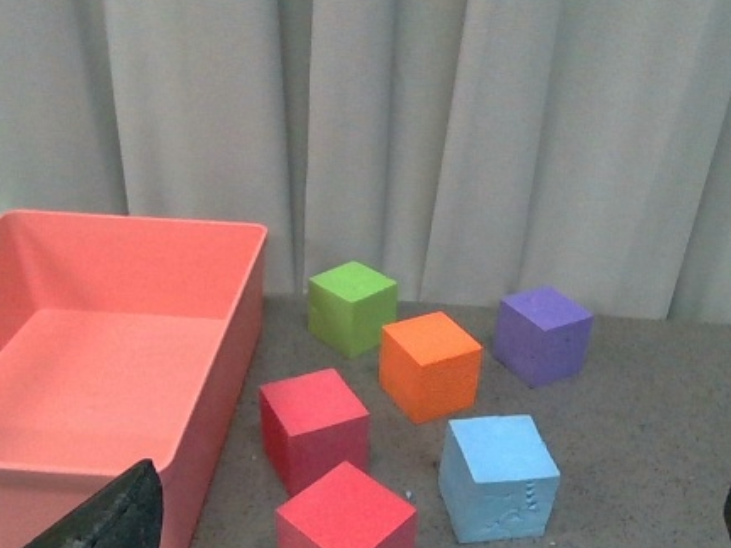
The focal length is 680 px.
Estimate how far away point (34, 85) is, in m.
0.61
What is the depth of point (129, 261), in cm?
63.7
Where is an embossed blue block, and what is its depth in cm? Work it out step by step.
Pixel: (500, 476)
Opposite edges: (492, 417), (505, 538)
Span in the image = sqrt((505 - 492)^2 + (538 - 417)^2) = 122 px
Physical span: about 8.1 cm
Distance = focal length * physical span / span in the image = 680 * 8.1 / 122 = 45.1 cm
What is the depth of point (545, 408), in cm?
58.1
